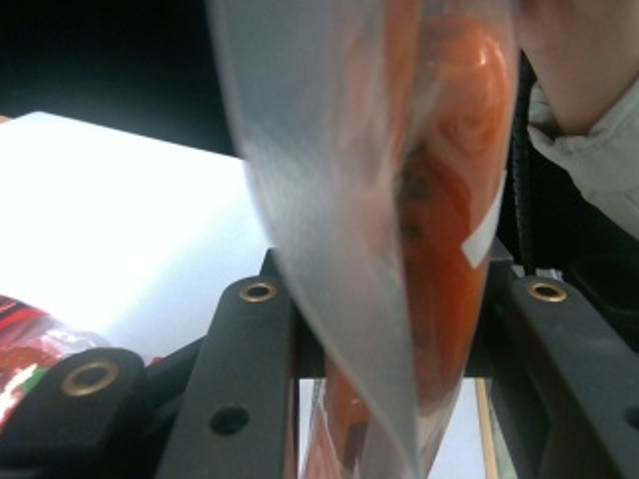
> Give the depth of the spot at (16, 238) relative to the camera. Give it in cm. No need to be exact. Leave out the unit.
34
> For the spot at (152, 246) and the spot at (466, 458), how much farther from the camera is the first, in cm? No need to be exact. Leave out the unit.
12
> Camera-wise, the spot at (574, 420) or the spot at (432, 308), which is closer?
spot at (574, 420)
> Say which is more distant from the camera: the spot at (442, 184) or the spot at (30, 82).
spot at (30, 82)
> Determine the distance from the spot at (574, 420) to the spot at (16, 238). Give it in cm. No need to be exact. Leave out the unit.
39
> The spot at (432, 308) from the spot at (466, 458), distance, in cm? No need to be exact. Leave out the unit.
22
